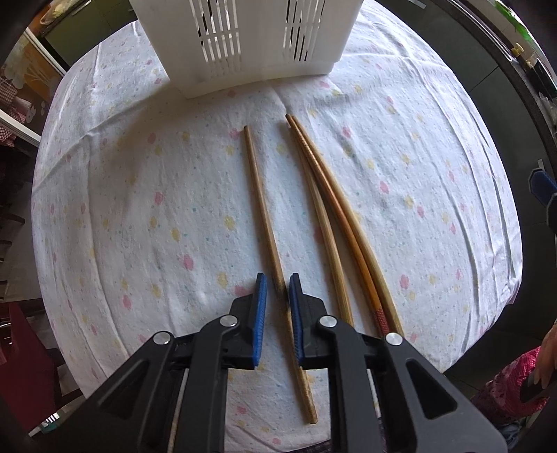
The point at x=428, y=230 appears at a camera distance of 13.8 cm.
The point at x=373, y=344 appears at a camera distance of 6.5 cm.
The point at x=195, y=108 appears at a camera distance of 13.9 cm.
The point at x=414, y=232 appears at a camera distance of 13.7 cm.
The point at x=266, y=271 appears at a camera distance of 13.0 cm.
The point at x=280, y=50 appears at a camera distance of 11.1 cm.
